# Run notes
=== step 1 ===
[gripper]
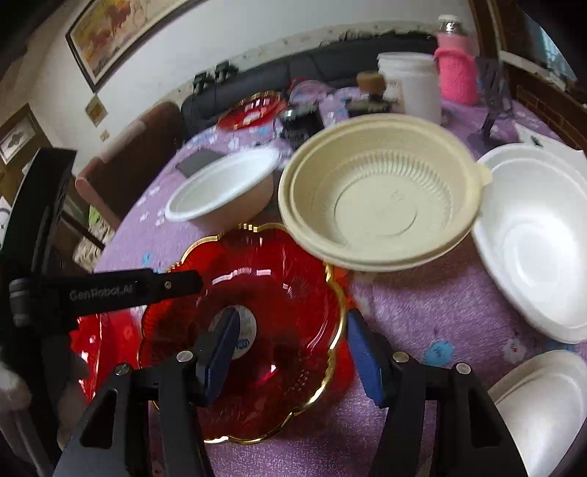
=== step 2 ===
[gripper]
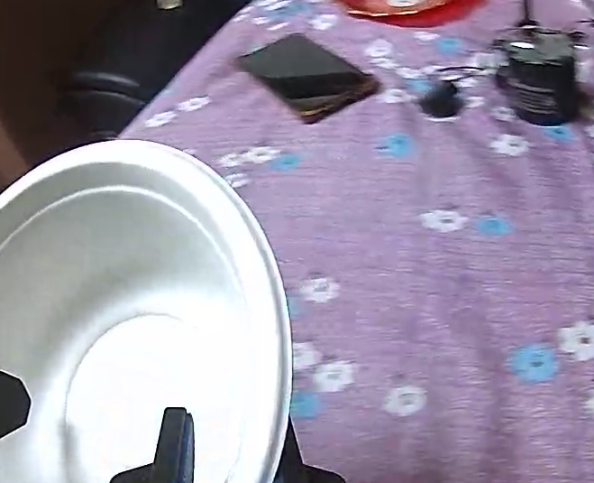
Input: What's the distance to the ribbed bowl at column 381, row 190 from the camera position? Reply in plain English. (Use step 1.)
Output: 0.180 m.
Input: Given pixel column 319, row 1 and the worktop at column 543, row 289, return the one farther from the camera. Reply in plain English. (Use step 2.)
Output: The more distant is pixel column 319, row 1.
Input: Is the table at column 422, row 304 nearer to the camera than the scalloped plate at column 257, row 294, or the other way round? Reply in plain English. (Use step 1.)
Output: Looks like the table.
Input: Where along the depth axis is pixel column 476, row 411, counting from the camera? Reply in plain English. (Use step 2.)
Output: 0.250 m, roughly.
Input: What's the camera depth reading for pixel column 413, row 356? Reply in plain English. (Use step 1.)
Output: About 0.108 m from the camera.
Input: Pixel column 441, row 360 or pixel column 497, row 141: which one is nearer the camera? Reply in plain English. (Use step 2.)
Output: That would be pixel column 441, row 360.
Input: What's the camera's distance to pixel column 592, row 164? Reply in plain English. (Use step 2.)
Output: Close to 0.339 m.
